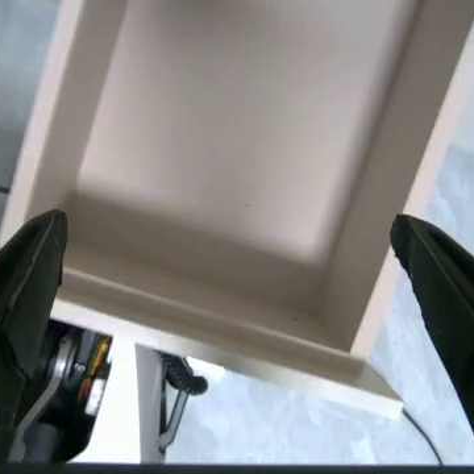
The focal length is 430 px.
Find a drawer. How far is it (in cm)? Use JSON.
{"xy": [245, 119], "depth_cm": 49.1}
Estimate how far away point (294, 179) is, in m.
0.50
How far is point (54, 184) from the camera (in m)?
0.43
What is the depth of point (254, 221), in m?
0.52
